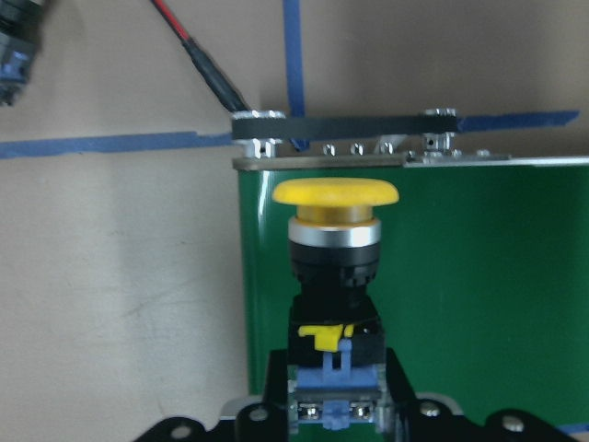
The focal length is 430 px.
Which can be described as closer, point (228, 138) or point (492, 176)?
point (492, 176)

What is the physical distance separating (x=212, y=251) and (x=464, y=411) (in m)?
0.174

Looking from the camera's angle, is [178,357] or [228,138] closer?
[228,138]

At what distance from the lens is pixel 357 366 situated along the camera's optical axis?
13.1 cm

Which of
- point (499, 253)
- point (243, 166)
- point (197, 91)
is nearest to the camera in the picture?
point (243, 166)

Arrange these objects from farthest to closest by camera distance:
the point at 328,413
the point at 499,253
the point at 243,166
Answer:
the point at 499,253
the point at 243,166
the point at 328,413

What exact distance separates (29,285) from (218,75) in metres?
0.177

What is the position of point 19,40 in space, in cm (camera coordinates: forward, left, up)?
(22.4, 14.6, 9.6)

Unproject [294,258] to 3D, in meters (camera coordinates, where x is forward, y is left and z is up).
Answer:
(0.133, 0.001, -0.011)

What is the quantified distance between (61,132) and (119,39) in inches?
2.55

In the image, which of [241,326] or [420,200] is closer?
[420,200]

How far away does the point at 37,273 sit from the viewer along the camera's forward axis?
26.8cm

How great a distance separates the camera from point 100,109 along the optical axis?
0.253 metres

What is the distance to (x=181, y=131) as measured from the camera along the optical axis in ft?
0.853

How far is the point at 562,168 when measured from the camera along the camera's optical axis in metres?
0.213

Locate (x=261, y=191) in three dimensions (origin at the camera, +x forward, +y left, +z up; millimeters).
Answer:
(200, 16, 14)

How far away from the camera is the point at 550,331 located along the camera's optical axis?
0.758 feet

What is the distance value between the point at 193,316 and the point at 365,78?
0.189 m

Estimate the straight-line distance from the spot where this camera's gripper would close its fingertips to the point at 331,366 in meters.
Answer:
0.025

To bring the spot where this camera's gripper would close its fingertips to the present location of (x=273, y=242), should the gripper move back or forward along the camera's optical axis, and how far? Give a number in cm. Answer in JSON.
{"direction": "forward", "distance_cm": 4.5}

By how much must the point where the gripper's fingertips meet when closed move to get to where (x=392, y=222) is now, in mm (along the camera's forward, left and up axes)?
(49, -34, 58)

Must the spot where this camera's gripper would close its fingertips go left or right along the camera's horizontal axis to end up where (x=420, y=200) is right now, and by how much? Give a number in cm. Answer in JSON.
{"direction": "right", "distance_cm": 4.7}

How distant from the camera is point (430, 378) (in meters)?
0.226

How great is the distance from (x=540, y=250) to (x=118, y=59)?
258mm

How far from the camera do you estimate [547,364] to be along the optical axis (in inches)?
9.18

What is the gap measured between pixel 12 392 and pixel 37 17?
0.775 ft

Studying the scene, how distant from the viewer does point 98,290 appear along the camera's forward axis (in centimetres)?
27.4
